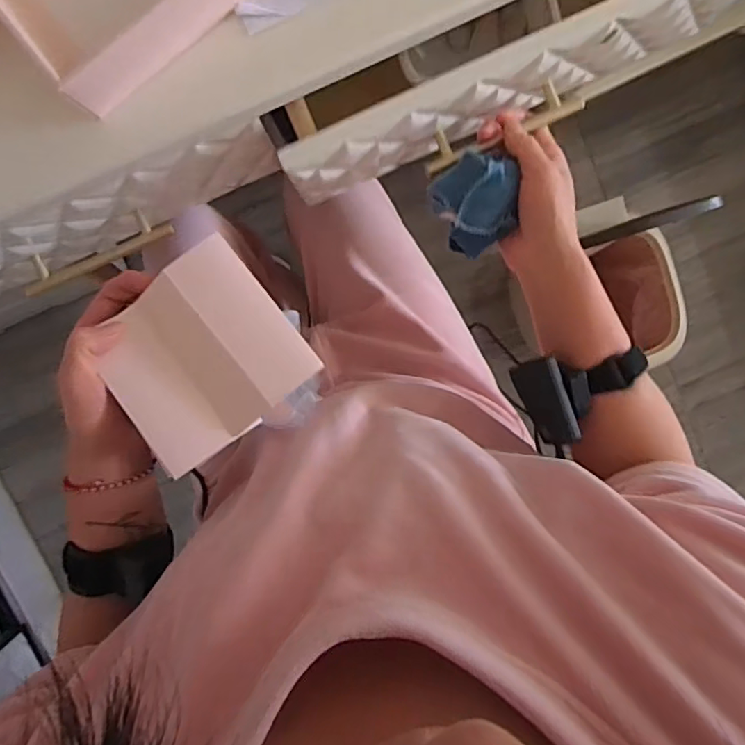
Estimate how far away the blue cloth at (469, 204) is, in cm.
43.2
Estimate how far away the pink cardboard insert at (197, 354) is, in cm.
36.5
